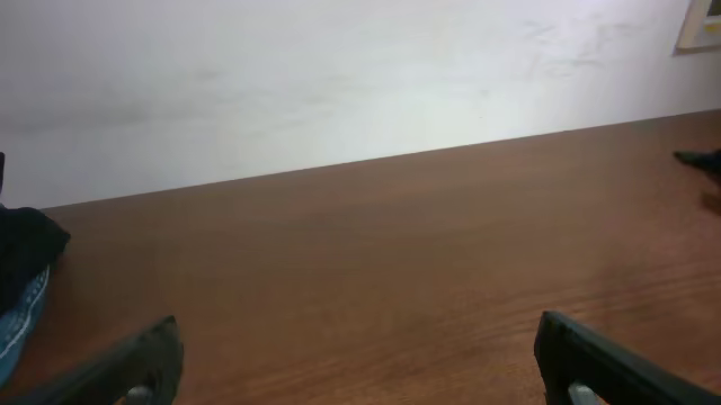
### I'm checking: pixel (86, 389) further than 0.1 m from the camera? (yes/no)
No.

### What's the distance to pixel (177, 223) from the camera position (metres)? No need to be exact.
0.49 m.

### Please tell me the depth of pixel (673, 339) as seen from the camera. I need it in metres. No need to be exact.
0.29 m.

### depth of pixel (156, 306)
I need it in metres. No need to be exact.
0.36 m.

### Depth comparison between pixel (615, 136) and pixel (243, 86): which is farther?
Pixel (615, 136).

